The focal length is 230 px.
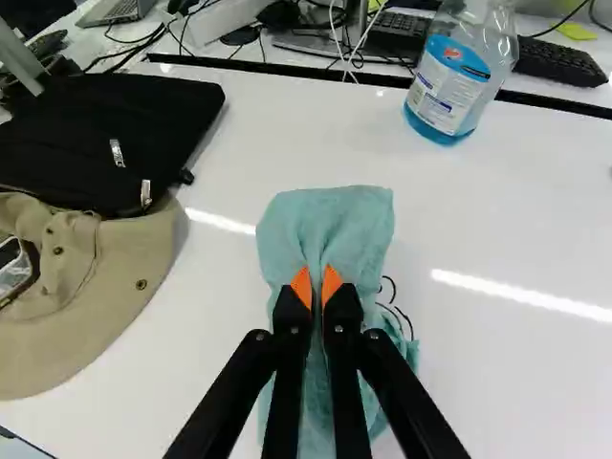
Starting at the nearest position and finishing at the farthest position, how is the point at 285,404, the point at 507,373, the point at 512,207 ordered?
the point at 285,404
the point at 507,373
the point at 512,207

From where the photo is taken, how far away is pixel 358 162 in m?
0.33

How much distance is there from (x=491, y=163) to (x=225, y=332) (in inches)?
16.11

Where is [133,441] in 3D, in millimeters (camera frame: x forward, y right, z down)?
(195, -161, 181)

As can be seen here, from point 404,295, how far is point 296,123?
1.006 feet

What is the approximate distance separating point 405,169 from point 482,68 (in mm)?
132

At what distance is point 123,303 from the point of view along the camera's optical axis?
246mm

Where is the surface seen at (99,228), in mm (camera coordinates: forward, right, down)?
(252, -240, -12)

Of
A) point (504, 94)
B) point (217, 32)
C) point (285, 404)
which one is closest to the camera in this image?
point (285, 404)

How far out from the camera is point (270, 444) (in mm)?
78

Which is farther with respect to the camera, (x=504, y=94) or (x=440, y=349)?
(x=504, y=94)

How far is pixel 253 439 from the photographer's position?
0.19 metres

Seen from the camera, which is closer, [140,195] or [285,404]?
[285,404]

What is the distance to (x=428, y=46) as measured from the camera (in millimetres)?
282

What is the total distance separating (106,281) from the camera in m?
0.26

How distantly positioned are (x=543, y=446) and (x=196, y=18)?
0.81m

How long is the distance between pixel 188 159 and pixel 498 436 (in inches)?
18.90

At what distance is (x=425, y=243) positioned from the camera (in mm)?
271

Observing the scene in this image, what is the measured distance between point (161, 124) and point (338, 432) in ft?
1.33

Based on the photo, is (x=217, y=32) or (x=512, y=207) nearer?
(x=512, y=207)

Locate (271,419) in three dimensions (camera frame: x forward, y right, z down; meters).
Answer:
(0.086, -0.016, 0.069)

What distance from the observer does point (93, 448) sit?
7.56 inches

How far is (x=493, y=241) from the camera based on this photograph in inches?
10.58
